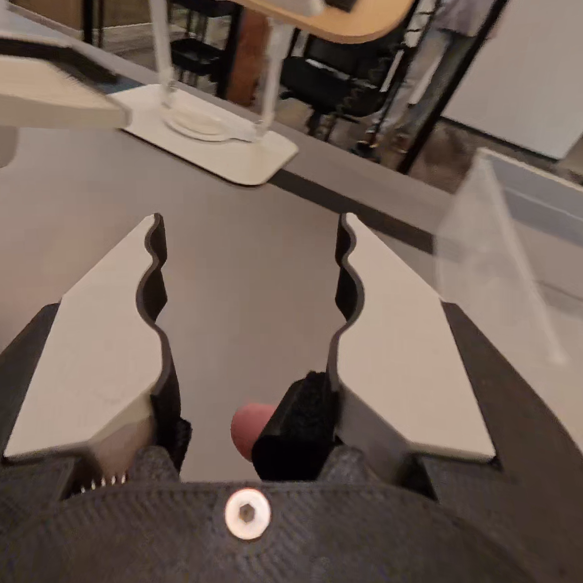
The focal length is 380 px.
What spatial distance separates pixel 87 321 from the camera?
0.265ft

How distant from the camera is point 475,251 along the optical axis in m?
0.30

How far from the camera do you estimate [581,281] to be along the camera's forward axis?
0.43 meters

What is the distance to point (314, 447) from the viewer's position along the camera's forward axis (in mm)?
81

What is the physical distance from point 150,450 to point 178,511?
0.48 inches

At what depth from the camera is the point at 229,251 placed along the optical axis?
11.95 inches

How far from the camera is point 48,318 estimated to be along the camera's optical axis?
8.1 centimetres

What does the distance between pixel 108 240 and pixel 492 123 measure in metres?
4.72

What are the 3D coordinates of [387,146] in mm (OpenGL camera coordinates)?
(745, 1173, -3017)

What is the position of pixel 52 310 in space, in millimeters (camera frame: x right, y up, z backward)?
(-55, -4, -83)

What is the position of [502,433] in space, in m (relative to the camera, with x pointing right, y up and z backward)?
(0.034, -0.023, -0.070)

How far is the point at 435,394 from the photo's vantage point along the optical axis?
0.247 feet

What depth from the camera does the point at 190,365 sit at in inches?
8.72

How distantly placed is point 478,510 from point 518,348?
16.3 centimetres

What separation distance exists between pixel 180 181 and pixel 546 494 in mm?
347

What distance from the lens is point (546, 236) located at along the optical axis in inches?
16.11
